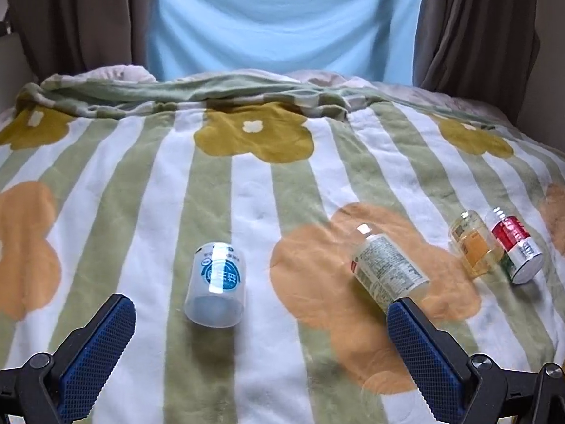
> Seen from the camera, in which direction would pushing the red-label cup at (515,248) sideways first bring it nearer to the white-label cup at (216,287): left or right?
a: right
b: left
b
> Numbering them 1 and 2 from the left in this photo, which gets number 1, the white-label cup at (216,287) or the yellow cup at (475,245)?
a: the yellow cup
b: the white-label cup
b
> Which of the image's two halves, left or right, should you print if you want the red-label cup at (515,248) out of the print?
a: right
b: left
b
